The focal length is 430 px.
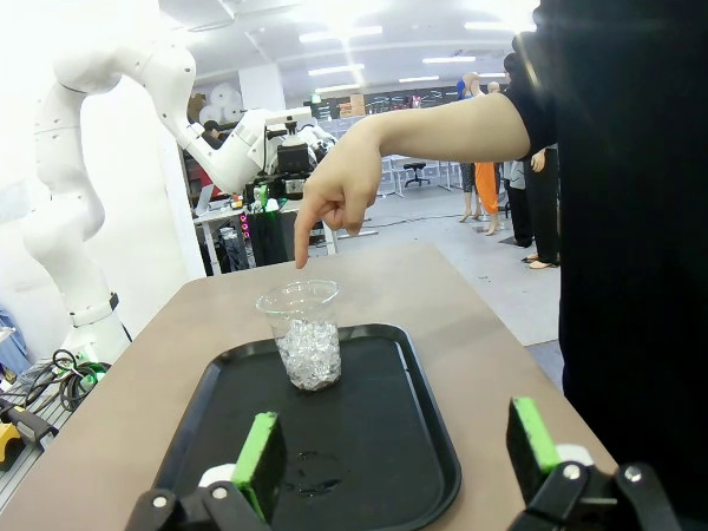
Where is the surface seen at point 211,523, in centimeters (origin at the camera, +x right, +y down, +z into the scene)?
(-3.3, 6.0, 8.4)

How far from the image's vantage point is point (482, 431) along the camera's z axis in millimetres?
333

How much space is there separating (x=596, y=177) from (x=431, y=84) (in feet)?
19.166

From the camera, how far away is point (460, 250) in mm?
4118

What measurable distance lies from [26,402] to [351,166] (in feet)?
2.672

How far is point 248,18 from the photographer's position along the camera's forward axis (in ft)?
12.731

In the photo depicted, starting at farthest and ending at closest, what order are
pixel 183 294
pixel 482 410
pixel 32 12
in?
pixel 32 12
pixel 183 294
pixel 482 410

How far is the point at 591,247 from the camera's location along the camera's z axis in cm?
35.8

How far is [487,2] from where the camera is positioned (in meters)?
4.197

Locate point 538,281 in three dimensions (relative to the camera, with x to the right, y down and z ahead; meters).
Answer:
(1.410, 0.114, 3.084)

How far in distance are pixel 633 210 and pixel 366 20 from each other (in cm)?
509.0

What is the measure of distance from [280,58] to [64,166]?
514.3 centimetres

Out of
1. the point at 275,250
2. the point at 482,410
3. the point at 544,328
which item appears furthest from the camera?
the point at 275,250

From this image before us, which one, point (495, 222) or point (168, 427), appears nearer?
point (168, 427)

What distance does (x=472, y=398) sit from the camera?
38.0cm

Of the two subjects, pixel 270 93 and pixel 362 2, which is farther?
pixel 270 93

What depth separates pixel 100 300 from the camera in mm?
804

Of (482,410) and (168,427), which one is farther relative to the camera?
(168,427)

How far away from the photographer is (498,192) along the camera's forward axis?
15.405 feet

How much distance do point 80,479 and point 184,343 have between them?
1.011 feet

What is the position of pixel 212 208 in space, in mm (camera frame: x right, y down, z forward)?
(-1141, -469, 3346)

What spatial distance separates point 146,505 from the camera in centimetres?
8.2

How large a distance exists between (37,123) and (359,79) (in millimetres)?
5282
